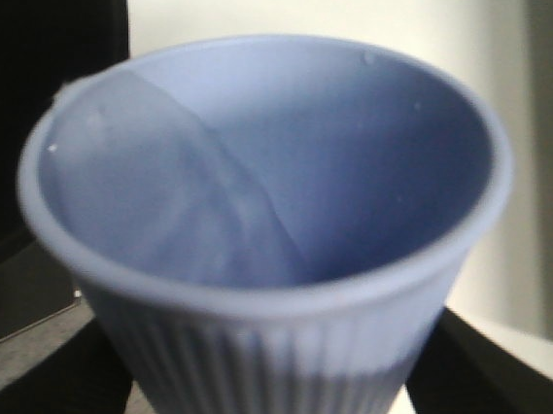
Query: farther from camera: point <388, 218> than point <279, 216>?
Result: no
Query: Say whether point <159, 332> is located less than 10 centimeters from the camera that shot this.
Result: yes
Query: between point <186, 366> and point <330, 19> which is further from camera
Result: point <330, 19>
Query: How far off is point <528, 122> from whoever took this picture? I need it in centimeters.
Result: 30.9 centimeters
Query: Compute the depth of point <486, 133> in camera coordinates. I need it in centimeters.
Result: 8.4 centimeters
